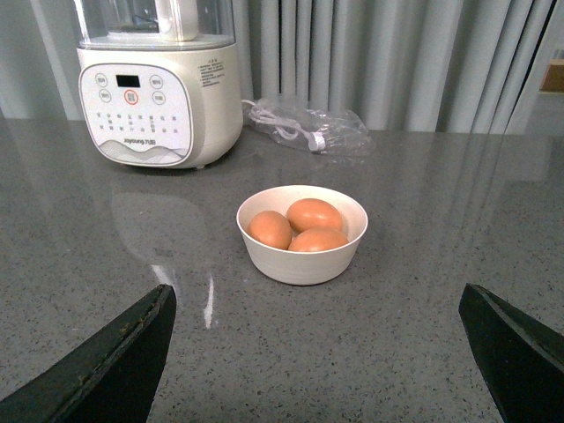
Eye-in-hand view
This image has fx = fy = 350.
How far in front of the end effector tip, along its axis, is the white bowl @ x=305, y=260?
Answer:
0.149 meters.
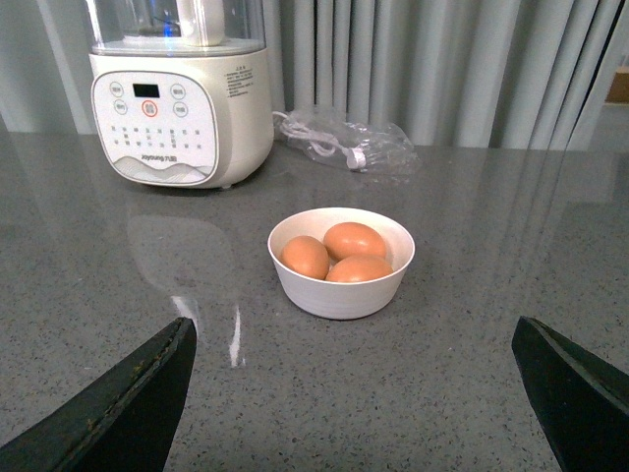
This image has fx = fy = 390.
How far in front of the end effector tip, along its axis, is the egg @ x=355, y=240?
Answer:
0.221 meters.
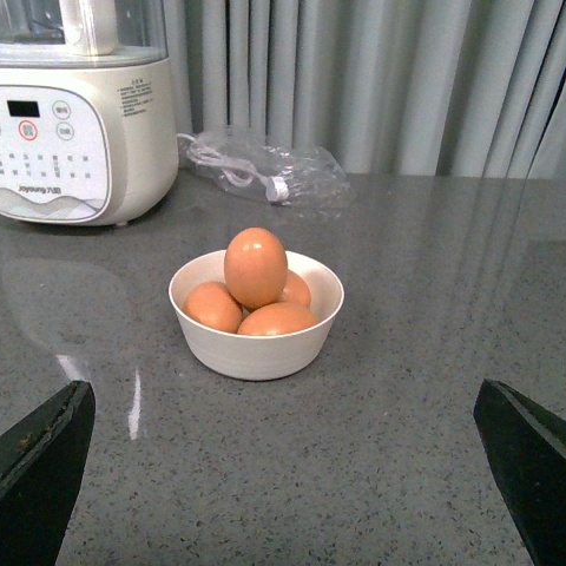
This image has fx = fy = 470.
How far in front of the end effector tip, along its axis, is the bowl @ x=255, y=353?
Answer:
0.153 meters.
